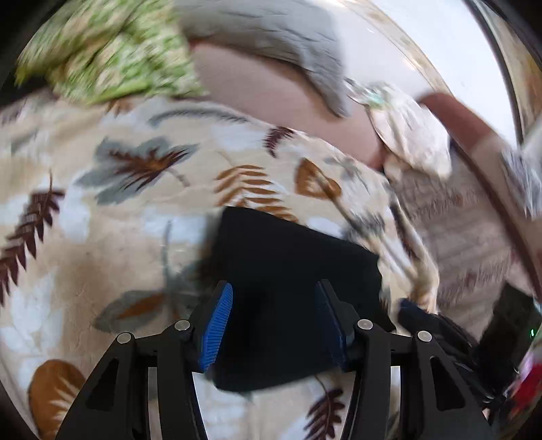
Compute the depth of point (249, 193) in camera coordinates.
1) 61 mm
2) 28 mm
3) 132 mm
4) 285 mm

4

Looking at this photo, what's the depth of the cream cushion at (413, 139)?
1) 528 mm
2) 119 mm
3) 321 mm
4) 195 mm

1

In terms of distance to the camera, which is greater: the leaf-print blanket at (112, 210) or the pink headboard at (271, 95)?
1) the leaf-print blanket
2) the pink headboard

2

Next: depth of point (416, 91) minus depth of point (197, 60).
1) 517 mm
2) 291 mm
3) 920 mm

2

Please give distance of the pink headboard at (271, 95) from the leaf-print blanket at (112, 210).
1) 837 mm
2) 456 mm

2

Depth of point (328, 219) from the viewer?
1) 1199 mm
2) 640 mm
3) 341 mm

3

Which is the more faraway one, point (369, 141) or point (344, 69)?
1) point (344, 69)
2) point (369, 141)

2

